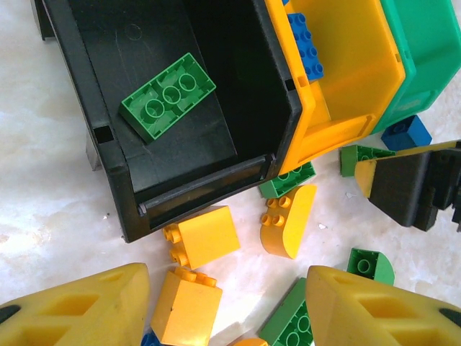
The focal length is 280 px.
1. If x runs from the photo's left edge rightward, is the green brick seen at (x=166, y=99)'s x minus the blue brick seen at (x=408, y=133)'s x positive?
no
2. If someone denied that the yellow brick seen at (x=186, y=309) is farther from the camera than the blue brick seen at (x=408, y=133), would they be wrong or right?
right
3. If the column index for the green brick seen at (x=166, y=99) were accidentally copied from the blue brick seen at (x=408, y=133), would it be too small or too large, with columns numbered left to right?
too large
